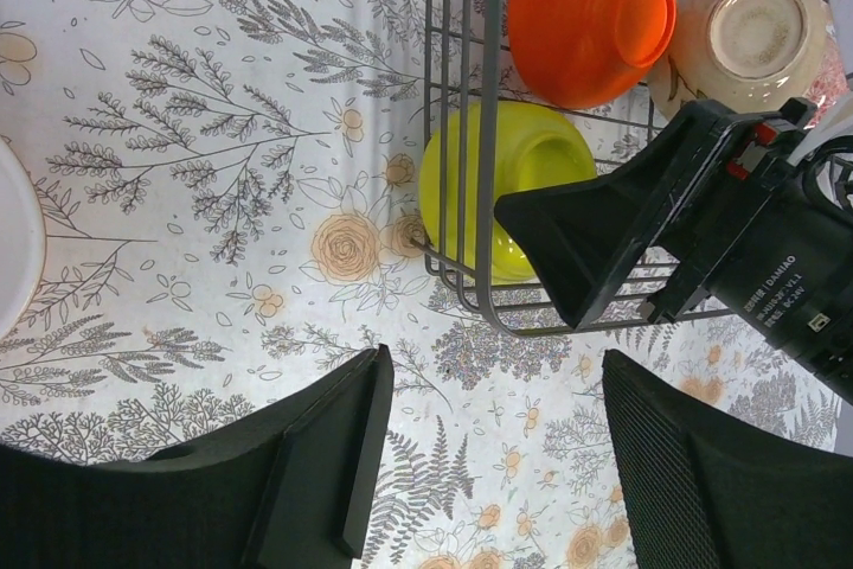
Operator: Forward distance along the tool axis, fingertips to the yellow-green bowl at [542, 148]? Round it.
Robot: 6 in
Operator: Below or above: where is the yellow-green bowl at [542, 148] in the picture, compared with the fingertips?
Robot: above
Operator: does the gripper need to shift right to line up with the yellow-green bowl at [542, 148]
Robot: yes
